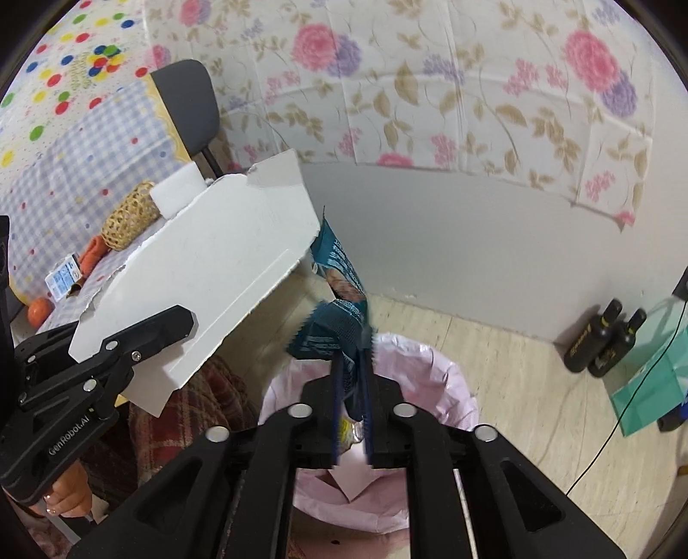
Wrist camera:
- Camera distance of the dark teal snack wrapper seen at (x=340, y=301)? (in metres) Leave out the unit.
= 0.123
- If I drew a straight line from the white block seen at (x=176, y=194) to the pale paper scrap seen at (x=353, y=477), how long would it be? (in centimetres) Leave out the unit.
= 58.0
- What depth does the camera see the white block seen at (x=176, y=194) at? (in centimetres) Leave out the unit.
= 38.4
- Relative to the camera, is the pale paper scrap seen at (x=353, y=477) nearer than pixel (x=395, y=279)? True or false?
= True.
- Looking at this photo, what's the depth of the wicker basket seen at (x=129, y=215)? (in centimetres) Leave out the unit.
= 34.9
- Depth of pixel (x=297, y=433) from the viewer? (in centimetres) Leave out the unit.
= 7.1
